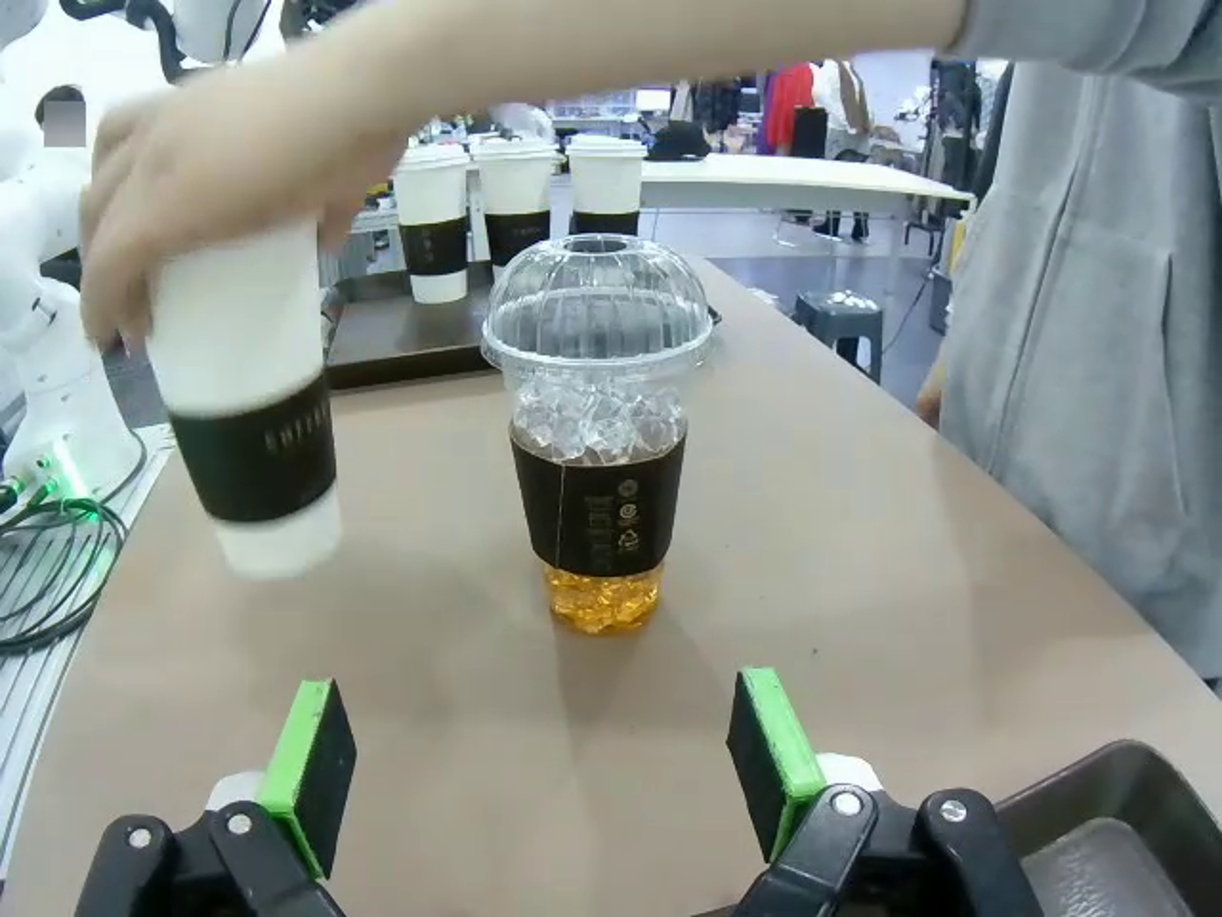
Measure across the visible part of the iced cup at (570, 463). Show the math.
Physical span: about 16.0 cm
Edges: (546, 589), (615, 236)
Span in pixels = sqrt((615 - 546)^2 + (589 - 236)^2) = 360 px
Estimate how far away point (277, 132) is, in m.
0.157
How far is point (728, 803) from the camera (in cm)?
24.4
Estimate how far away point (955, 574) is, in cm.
35.5
